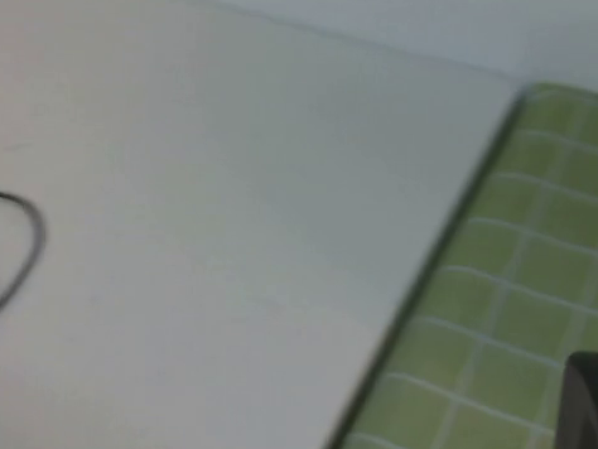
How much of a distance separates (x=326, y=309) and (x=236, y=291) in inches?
2.79

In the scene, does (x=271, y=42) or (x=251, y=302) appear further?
(x=271, y=42)

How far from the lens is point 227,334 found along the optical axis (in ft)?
1.788

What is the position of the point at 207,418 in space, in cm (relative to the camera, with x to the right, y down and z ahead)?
(-6.0, 12.8, 50.9)

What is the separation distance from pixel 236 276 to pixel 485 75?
0.278 m

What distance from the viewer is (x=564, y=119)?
1.972 ft

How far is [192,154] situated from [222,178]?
43mm

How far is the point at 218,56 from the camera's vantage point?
73.7cm

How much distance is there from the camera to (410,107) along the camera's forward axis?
2.120ft

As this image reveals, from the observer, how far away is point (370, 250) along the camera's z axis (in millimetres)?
565

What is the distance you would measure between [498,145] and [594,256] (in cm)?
12.7

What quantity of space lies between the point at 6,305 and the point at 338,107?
1.029 ft

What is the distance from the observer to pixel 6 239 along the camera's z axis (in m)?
0.642

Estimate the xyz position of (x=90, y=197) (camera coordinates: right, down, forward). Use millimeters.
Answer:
(-177, -23, 653)

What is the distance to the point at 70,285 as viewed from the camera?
0.598 metres

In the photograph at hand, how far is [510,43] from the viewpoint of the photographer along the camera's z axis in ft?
2.016

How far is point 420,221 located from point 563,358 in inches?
5.78

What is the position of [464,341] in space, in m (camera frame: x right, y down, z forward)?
(0.110, 0.077, 0.502)

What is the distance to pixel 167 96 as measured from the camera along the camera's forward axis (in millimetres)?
715

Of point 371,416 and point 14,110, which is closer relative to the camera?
point 371,416
